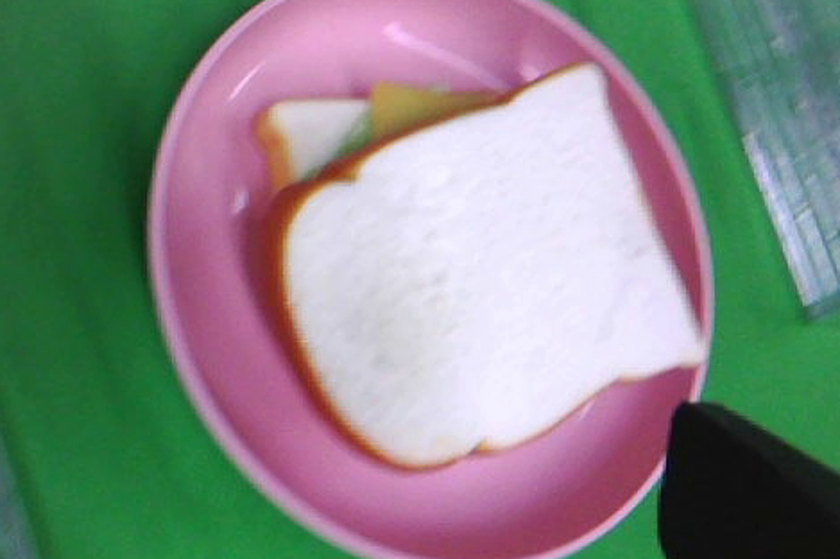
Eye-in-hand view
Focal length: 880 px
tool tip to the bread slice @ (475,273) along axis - 16 centimetres
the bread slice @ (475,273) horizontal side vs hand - Right
